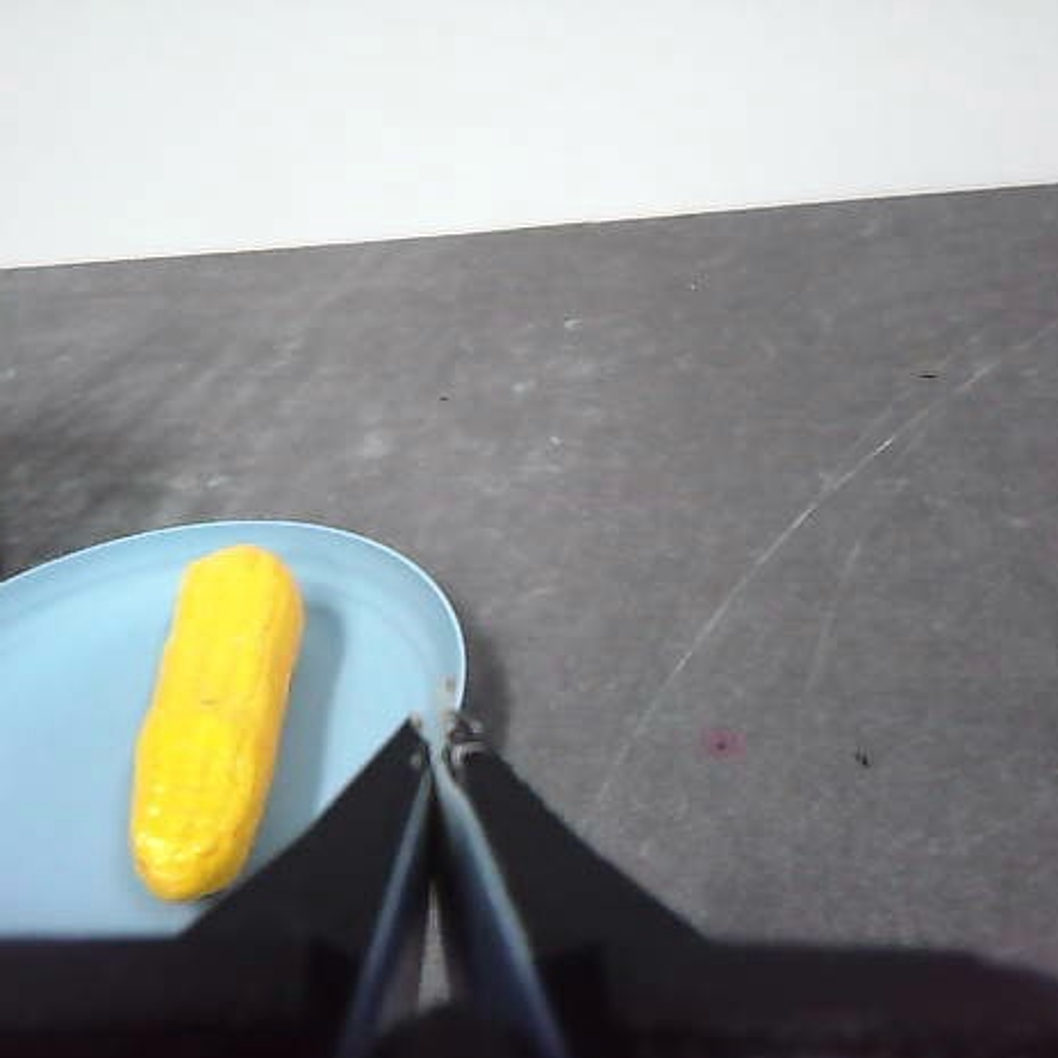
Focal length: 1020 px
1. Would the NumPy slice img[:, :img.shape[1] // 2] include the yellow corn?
yes
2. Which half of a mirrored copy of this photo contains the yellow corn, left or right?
right
